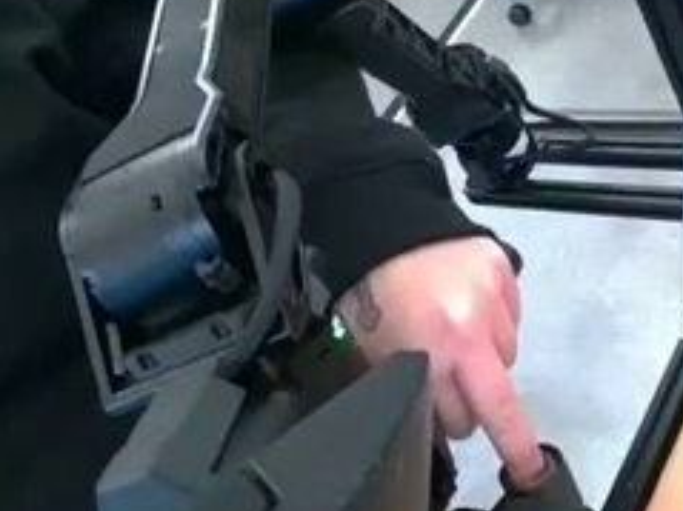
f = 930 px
Operator: I'd like the distance from the camera to the spot at pixel (564, 149).
A: 0.458 m
B: 0.822 m
Robot: B
Operator: Checking: how far is the spot at pixel (138, 206) from my camera right now?
A: 0.265 m
B: 0.143 m
Robot: A
Operator: How far is the spot at pixel (501, 201) away from the spot at pixel (495, 18)?
A: 3.267 m
B: 4.985 m
C: 2.141 m
D: 1.403 m
Robot: C
Operator: How far from the spot at pixel (147, 246) is the spot at pixel (138, 206)?
Robot: 0.012 m
Operator: How much distance separates the camera from the spot at pixel (147, 246)?
A: 0.446 m
B: 0.263 m
C: 0.092 m
D: 0.155 m
Robot: B
